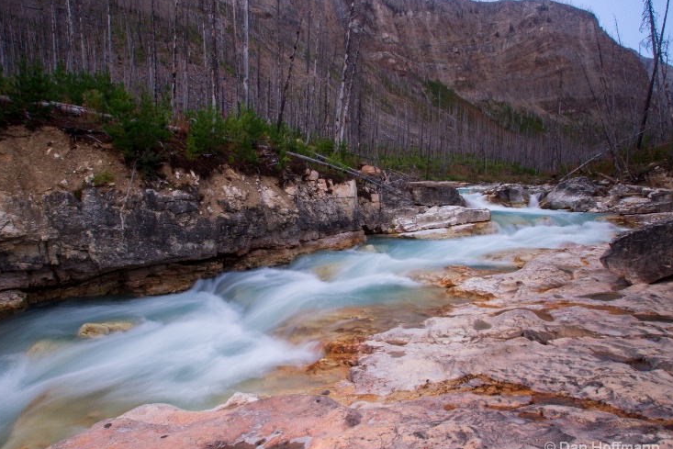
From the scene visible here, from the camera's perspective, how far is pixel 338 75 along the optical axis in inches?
2526

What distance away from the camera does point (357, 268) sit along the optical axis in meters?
9.42

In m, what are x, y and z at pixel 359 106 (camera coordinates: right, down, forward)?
(1.53, -8.00, 24.05)

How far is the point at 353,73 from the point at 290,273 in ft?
38.7

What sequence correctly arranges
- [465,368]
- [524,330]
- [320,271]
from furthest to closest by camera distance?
[320,271] > [524,330] > [465,368]

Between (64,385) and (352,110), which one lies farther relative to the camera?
(352,110)

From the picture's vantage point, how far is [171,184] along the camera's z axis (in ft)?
23.9

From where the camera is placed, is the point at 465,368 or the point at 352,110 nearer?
the point at 465,368

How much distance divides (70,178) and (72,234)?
39.4 inches

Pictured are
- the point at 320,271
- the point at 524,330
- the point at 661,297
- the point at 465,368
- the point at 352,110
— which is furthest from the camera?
the point at 352,110

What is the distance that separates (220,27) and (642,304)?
46.8 metres

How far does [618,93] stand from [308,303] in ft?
266

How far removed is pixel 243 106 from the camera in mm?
10138

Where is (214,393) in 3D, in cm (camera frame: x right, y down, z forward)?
(-150, 207, 439)

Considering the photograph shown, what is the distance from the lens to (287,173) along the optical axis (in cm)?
996

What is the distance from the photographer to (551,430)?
7.47 ft

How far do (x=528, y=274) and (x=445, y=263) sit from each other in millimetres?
2479

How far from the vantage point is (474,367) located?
368 cm

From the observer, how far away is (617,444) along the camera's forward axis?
2.05 meters

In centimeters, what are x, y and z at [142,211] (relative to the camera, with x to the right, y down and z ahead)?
(-374, -25, 683)

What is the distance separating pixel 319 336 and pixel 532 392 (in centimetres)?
319

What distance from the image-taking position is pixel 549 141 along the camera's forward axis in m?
60.5

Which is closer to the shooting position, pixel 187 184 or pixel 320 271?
pixel 187 184
